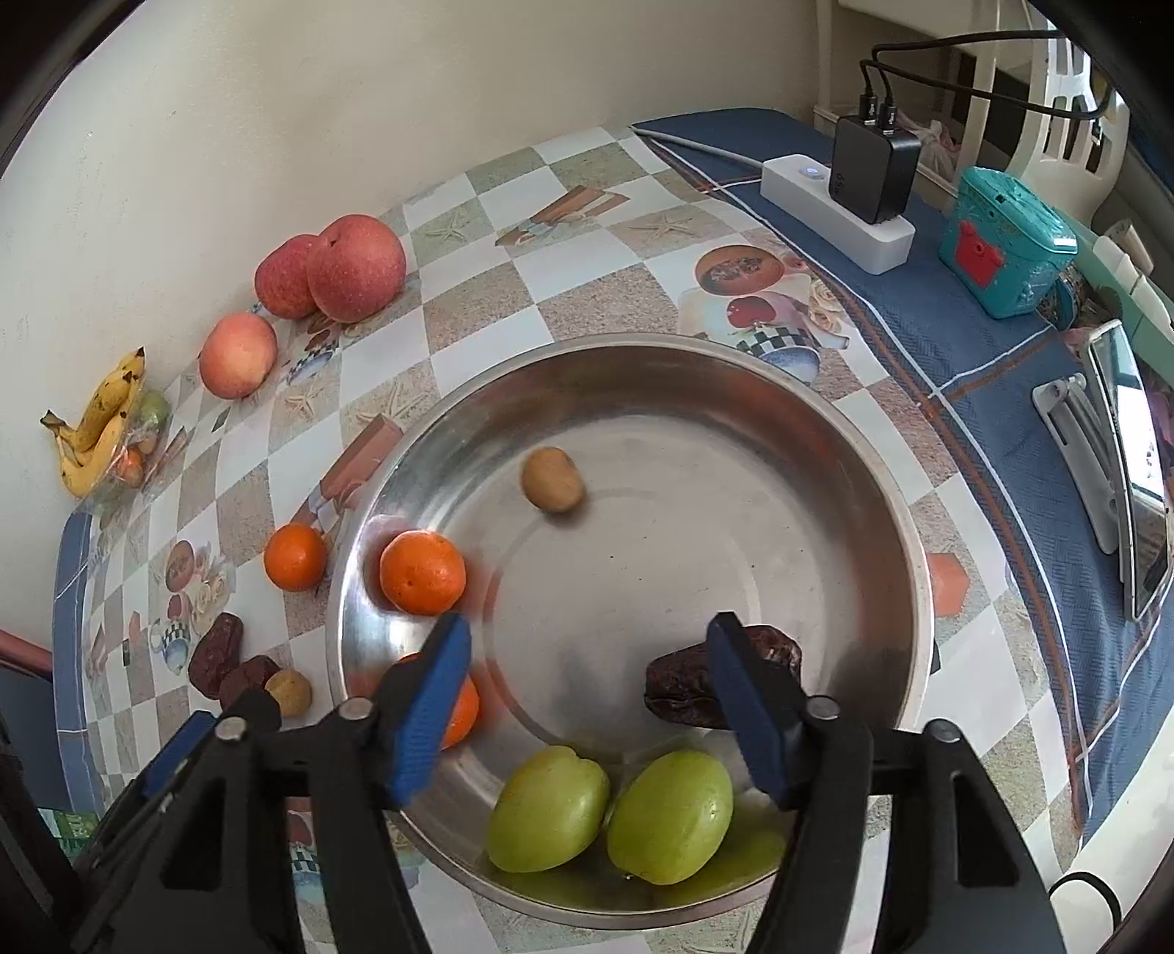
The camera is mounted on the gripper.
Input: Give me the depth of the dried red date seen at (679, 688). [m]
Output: I'd say 0.139 meters.
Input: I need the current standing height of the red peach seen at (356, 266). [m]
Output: It's 0.050 meters tall.
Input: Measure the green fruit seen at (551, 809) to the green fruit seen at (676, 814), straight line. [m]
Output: My estimate is 0.040 meters.
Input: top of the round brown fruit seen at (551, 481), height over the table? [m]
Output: It reaches 0.015 meters.
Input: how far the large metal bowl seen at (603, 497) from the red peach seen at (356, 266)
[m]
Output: Roughly 0.221 meters.
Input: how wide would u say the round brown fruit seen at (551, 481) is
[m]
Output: Probably around 0.024 meters.
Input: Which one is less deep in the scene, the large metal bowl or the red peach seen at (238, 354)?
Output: Going with the large metal bowl.
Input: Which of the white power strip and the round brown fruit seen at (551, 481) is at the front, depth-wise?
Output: The closer one is the round brown fruit.
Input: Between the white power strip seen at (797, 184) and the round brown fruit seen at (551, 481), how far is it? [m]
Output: Best guess: 0.258 meters.
